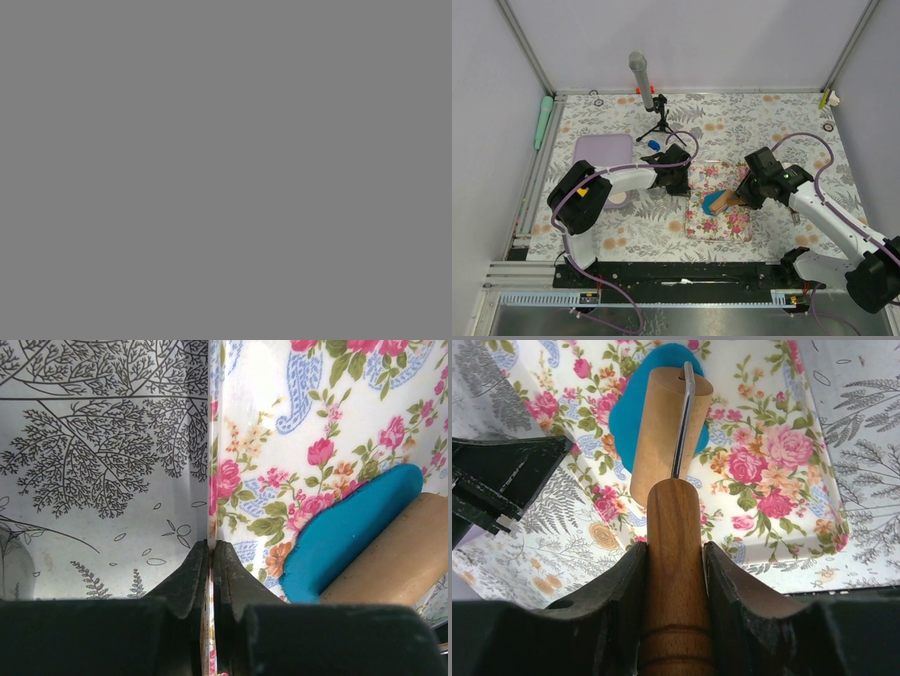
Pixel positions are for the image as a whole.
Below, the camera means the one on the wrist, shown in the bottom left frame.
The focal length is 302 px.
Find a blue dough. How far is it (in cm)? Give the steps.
Pixel: (348, 522)
Endpoints: (284, 592), (406, 464)
Span in the image = √((406 − 284)² + (592 − 464)²) = 177 px
Physical span ≈ 10.6 cm
Depth = focal length × physical span / span in the image = 302 × 10.6 / 177 = 18.1 cm
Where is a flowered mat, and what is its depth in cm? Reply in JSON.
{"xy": [341, 396], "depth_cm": 13.9}
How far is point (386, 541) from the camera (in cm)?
17.7
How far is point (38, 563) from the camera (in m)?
0.12
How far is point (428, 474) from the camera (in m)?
0.20
